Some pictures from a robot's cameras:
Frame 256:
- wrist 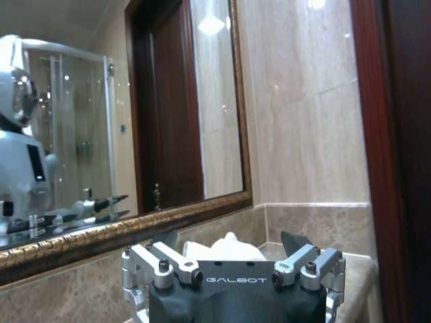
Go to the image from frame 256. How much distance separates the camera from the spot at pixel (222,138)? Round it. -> Roughly 109 centimeters
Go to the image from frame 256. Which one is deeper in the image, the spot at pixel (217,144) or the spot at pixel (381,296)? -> The spot at pixel (217,144)
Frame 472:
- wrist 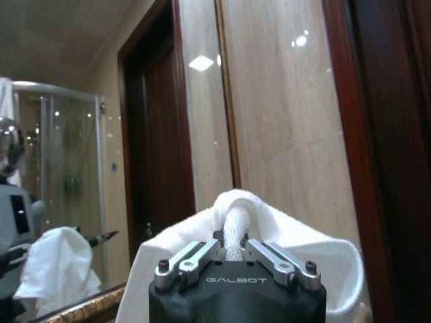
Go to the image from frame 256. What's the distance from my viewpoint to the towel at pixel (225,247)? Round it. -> Roughly 59 centimeters
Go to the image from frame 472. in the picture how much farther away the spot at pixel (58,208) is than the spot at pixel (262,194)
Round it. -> Roughly 118 centimeters
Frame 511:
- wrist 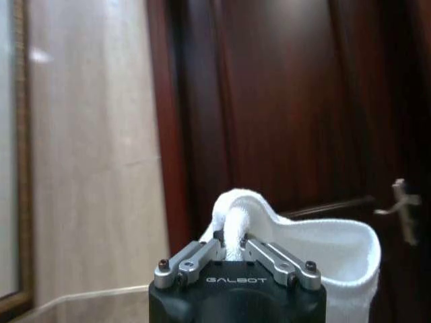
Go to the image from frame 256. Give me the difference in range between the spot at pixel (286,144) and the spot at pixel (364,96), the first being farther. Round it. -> Roughly 20 centimeters
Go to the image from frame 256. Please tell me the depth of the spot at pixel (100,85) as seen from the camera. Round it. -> Roughly 210 centimeters
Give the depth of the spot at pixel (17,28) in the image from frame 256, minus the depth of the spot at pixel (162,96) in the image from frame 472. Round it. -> 58 centimeters
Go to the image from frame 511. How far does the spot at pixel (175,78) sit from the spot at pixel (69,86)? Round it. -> Roughly 40 centimeters
